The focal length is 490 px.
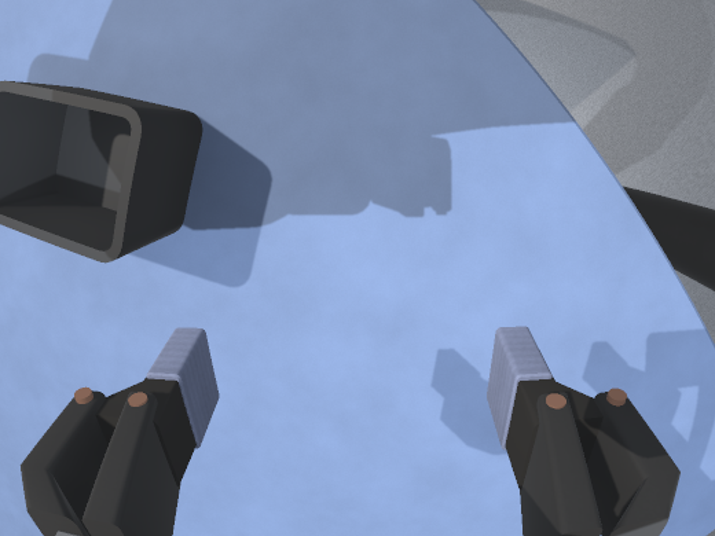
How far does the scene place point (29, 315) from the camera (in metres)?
0.289

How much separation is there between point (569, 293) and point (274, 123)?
18.4 cm

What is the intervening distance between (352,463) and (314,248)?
0.459 ft

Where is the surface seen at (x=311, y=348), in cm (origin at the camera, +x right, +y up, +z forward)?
(-2.6, -4.6, 27.4)

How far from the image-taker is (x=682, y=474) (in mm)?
280

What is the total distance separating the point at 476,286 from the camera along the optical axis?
10.12 inches

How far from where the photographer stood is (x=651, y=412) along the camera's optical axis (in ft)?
0.881

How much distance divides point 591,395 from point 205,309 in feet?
0.776

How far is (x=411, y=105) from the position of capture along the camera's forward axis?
0.774 feet

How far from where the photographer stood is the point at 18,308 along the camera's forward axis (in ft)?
0.948

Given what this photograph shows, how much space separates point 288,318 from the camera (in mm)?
271

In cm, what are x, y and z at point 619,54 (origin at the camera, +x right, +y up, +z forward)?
(64.4, 52.9, 101.0)

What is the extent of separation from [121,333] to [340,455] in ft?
0.518

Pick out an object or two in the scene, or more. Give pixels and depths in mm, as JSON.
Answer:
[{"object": "bin", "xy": [80, 166], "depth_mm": 256}]

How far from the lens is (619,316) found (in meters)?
0.254
